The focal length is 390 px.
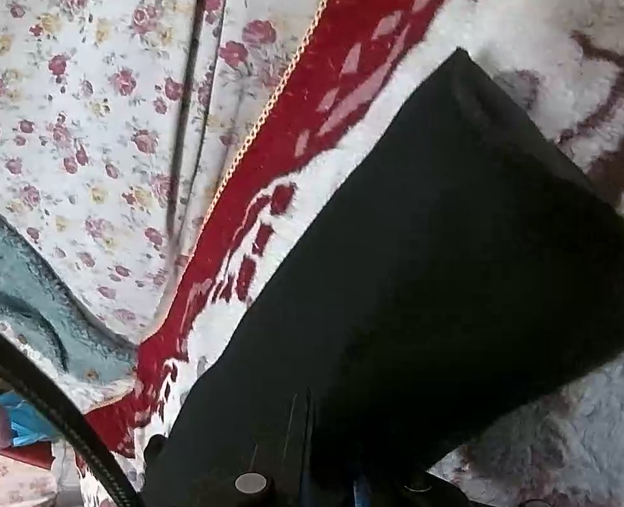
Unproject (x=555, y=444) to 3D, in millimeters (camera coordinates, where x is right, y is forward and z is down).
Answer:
(60, 73, 45)

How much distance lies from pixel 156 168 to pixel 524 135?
1.088 feet

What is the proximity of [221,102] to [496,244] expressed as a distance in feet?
0.902

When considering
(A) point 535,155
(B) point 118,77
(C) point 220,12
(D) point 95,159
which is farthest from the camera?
(D) point 95,159

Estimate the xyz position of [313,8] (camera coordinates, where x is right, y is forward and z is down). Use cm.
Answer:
(0.0, 25.2, -18.5)

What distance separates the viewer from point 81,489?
0.741 m

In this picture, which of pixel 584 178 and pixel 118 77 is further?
pixel 118 77

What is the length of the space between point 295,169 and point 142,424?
46.1 cm

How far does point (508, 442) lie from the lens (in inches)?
3.28

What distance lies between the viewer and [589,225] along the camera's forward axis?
78 mm

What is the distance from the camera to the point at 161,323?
530 millimetres

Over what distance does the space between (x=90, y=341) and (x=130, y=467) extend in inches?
12.70

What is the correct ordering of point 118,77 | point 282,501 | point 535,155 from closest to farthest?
point 282,501, point 535,155, point 118,77

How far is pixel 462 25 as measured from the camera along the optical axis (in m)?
0.141

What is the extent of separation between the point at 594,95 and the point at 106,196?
43.0 cm

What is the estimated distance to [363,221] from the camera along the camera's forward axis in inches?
5.70

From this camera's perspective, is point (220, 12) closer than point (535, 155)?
No

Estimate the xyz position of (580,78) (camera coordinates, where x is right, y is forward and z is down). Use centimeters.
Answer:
(8.3, 9.3, -5.9)

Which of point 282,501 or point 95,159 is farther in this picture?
point 95,159

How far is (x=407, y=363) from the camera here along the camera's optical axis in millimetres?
109

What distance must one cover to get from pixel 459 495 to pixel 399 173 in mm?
103

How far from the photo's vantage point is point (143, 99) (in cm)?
30.7

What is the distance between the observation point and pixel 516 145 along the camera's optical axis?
9.7 cm
